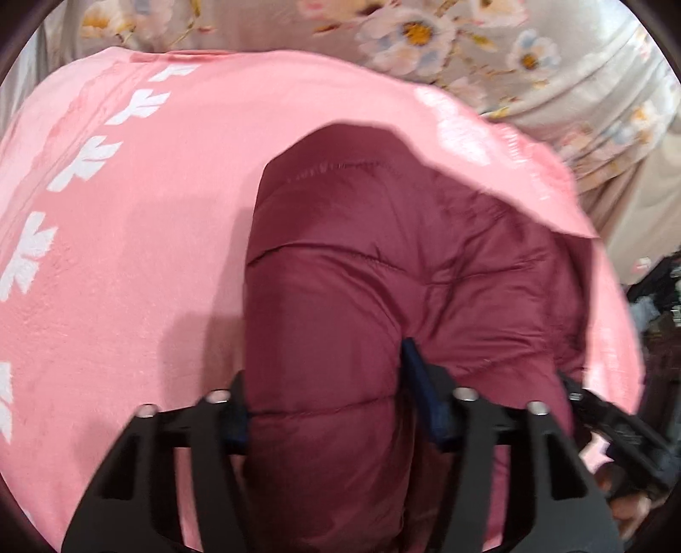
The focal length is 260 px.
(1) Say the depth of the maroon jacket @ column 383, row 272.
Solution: It's about 11.1 centimeters away.
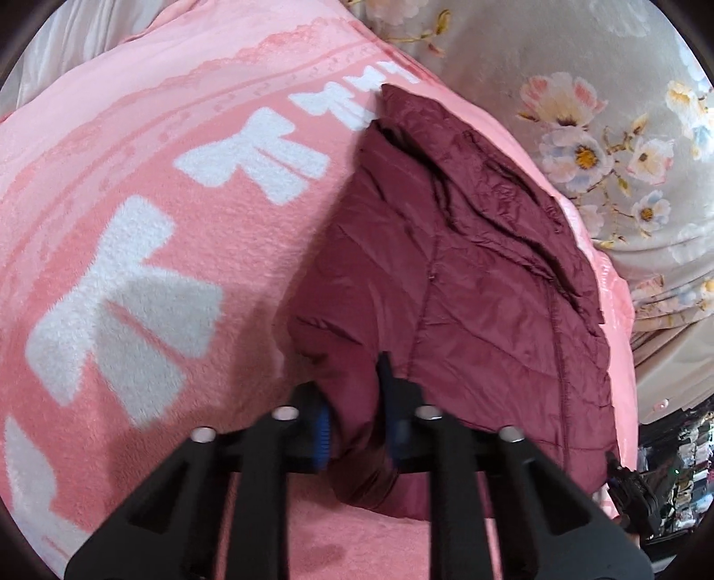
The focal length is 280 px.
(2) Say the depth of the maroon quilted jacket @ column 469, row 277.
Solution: It's about 19.5 centimeters away.
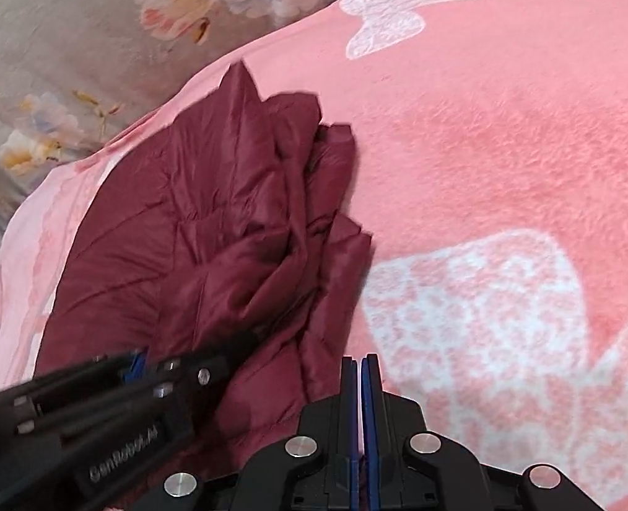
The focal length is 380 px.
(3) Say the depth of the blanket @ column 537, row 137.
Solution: It's about 20.1 centimeters away.
